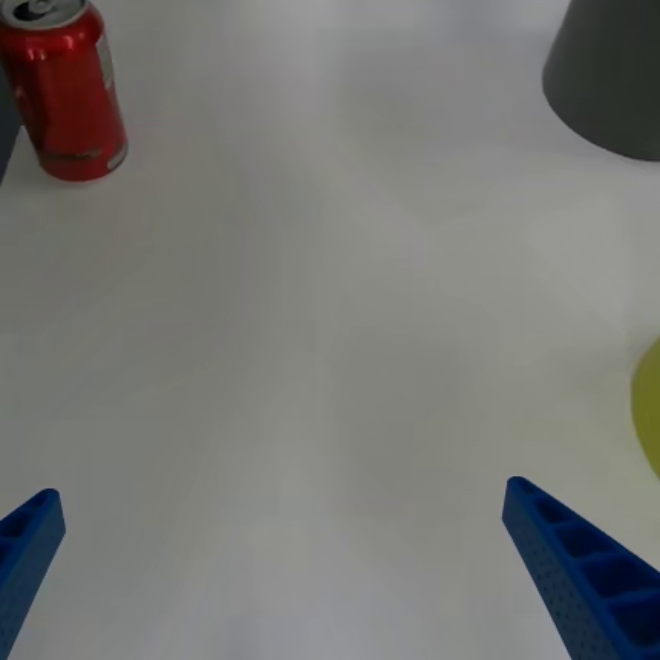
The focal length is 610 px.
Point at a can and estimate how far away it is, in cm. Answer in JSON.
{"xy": [60, 77], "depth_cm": 35.8}
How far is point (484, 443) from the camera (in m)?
0.369
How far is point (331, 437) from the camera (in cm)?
36.0
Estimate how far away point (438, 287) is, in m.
0.426
